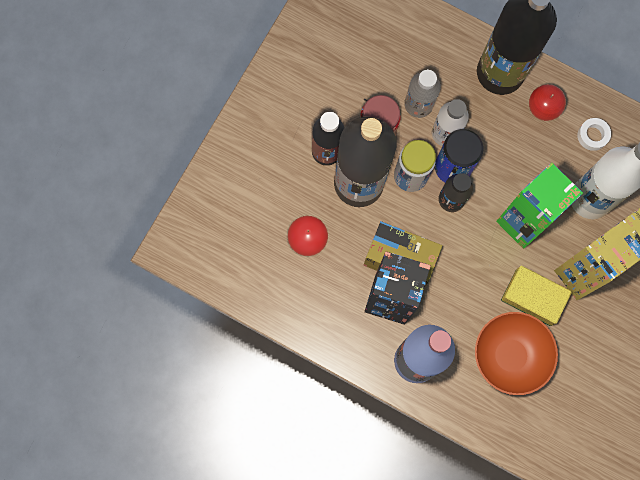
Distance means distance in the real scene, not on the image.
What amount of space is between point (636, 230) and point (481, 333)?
305 millimetres

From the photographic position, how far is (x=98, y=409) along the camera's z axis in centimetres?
233.4

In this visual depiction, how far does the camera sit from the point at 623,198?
168.6 cm

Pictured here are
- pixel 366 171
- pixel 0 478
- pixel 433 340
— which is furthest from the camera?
pixel 0 478

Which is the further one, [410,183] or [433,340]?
[410,183]

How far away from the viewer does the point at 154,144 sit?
2.463 meters

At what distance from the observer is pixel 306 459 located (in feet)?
7.616

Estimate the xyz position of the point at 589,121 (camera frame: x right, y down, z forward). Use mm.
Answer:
(476, -209, 1844)

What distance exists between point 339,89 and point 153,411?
902mm

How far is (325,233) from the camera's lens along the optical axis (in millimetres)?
1760

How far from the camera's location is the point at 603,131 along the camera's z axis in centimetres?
184.5

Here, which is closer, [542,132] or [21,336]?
[542,132]

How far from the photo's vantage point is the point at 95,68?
249.9 centimetres

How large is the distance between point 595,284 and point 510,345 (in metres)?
0.191

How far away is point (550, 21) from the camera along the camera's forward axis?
1626 millimetres

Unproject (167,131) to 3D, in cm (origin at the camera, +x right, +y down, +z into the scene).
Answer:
(-36.1, -25.7, 247.0)

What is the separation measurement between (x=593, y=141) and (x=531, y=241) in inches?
9.20
